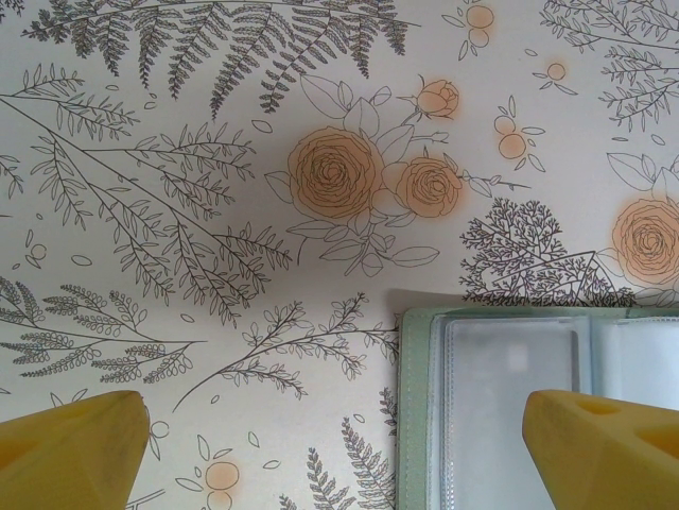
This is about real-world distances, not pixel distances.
Quick check: how far is the spot at pixel (431, 207) from the spot at pixel (72, 230)? Roughly is fine.
Roughly 15 cm

What's the range from the camera to the spot at pixel (554, 112)? Roughly is fine.
Roughly 19 cm

How far is the spot at pixel (17, 221) away from the spot at pixel (554, 112)? Roughly is fine.
Roughly 23 cm

How far apart are the spot at pixel (425, 389) and the spot at pixel (577, 71) in real space, point to point? Roughly is fine.
Roughly 16 cm

Need to know if the spot at pixel (17, 221) is further from the camera than the spot at pixel (577, 71). Yes or no?
No

How far is the spot at pixel (480, 479) from where the picture was taken? Roughly is fine.
Roughly 17 cm

